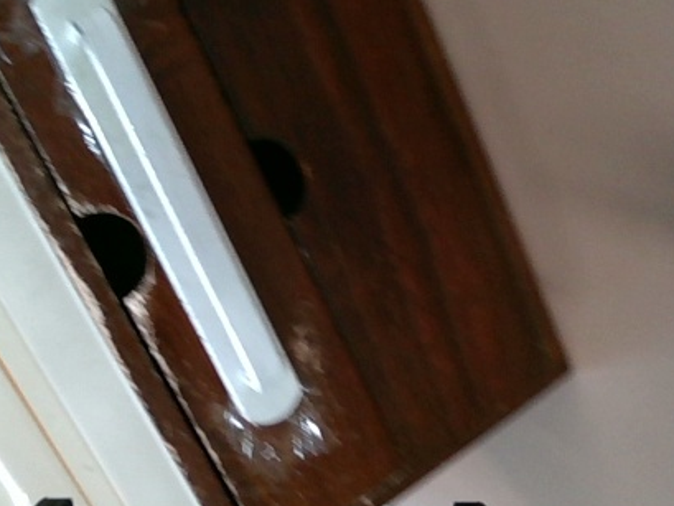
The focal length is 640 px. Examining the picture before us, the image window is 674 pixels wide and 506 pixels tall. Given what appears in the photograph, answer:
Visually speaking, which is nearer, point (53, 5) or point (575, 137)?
point (53, 5)

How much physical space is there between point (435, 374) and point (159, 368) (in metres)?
0.147

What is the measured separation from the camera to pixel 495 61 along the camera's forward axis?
0.313m

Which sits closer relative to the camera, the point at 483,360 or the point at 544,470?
the point at 483,360

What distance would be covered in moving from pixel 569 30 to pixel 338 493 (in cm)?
24.0

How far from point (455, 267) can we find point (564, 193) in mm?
66

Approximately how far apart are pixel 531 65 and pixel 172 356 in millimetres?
208

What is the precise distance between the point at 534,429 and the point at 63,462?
1.072ft

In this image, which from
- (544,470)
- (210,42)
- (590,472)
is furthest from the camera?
(544,470)

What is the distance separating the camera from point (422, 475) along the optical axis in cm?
34.6

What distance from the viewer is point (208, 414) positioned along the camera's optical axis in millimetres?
290

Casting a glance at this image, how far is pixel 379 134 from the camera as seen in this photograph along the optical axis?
1.051 feet

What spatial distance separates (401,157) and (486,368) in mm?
128

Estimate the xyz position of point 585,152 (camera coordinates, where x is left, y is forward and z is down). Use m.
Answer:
(-0.111, 0.291, -0.045)

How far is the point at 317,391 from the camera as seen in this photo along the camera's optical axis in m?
0.314

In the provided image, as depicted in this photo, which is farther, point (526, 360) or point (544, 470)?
point (544, 470)

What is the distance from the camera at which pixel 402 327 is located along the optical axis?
333 millimetres

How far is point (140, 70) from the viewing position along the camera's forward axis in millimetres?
248

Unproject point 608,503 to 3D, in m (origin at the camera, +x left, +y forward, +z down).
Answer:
(-0.179, 0.424, 0.166)

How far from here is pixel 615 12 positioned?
0.804 feet

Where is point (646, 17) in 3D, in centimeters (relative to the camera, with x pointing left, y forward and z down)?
(-11.1, 23.6, -8.4)

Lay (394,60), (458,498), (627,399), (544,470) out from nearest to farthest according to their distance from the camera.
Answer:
(394,60)
(627,399)
(544,470)
(458,498)

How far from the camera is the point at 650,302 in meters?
0.302
